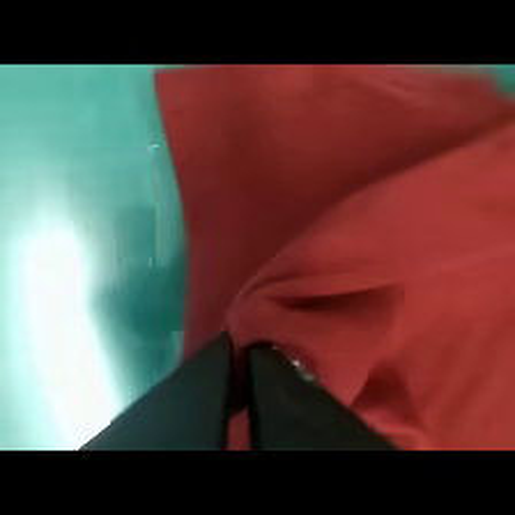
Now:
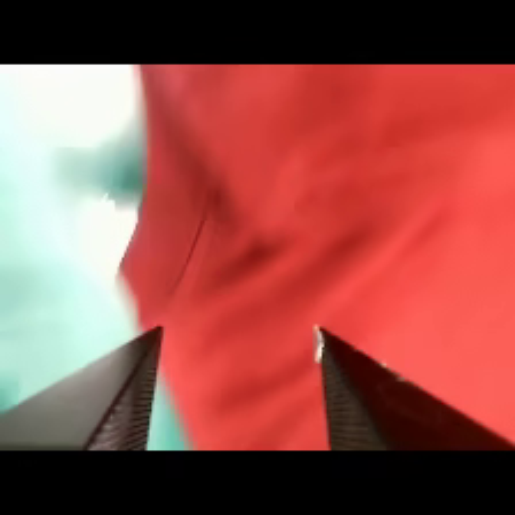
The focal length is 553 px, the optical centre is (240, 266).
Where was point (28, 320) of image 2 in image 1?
out of view
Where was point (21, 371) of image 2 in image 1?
out of view
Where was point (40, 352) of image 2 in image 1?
out of view
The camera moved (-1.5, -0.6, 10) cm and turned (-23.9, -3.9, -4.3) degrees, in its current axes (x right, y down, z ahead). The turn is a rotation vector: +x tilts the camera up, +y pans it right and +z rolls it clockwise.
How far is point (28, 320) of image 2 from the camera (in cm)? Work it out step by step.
Match in image 1: out of view, so can't triangulate
Depth ~ 25.3 cm
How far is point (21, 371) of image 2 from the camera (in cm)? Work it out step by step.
Match in image 1: out of view, so can't triangulate
Depth ~ 26.4 cm
